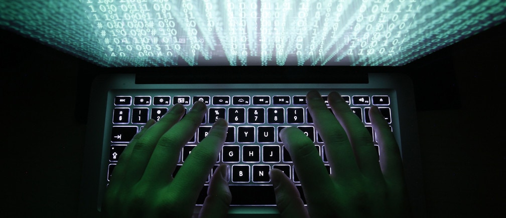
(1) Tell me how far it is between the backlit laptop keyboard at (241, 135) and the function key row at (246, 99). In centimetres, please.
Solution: 3.5
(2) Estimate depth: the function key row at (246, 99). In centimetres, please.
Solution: 25.4
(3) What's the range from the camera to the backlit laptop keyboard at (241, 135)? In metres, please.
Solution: 0.248
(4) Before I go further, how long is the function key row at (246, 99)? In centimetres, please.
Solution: 26.8
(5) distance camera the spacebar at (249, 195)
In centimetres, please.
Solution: 23.7
